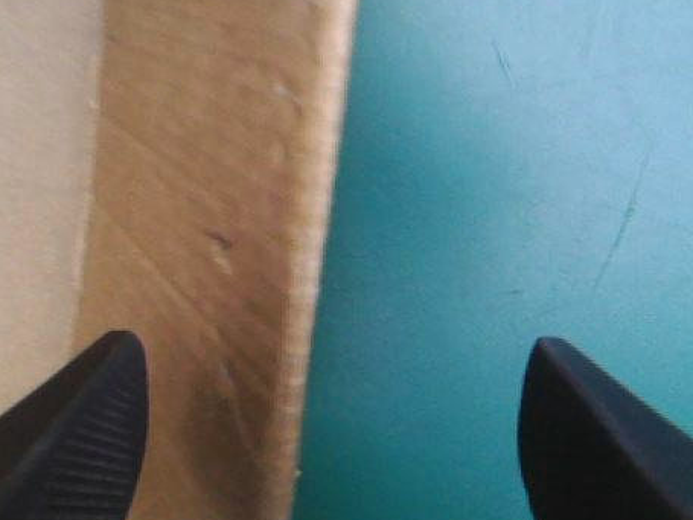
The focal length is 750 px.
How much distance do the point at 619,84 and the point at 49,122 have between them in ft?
0.494

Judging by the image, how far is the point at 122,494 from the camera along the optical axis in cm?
11.3

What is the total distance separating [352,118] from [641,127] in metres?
0.075

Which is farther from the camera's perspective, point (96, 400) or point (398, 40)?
point (398, 40)

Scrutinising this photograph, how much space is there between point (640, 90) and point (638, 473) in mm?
134

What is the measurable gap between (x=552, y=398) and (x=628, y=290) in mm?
110

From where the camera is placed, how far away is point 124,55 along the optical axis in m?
0.181

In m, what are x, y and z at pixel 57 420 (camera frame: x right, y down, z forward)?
(-0.034, 0.019, 0.090)

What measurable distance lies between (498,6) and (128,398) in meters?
0.134

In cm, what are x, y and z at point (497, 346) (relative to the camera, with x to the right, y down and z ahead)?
(4.2, 2.4, 21.4)

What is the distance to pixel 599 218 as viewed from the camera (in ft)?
0.666

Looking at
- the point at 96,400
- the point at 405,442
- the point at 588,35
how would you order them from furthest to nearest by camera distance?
the point at 405,442
the point at 588,35
the point at 96,400

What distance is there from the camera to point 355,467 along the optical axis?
22.6 centimetres

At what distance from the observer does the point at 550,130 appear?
19.7 centimetres

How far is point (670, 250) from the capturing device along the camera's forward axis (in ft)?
0.672

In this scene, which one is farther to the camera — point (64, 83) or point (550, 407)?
point (64, 83)

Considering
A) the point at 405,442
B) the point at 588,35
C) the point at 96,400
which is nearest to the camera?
the point at 96,400

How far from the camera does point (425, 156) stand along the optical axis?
7.87 inches

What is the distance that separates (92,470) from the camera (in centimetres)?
10.0

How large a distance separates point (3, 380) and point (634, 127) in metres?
0.189

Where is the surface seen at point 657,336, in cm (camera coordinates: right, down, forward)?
(8.4, 2.0, 21.2)

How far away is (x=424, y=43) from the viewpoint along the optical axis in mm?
192

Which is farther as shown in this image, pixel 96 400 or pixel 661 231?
pixel 661 231
